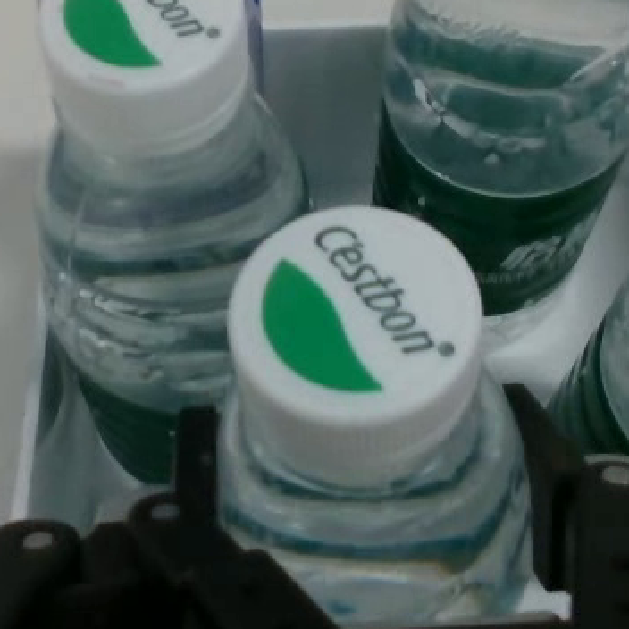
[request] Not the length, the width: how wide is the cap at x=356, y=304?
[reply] about 3.2 centimeters
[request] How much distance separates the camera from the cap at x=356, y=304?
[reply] about 14.4 centimeters
